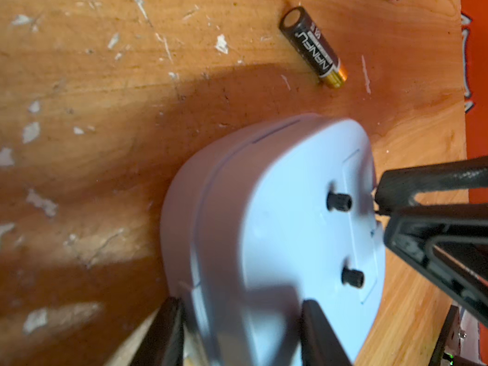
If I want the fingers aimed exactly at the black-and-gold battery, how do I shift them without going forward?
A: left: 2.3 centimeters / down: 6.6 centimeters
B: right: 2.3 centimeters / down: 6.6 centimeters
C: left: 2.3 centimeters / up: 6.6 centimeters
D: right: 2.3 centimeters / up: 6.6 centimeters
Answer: D
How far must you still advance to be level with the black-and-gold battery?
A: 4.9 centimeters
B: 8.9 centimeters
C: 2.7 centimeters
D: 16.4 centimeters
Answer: B
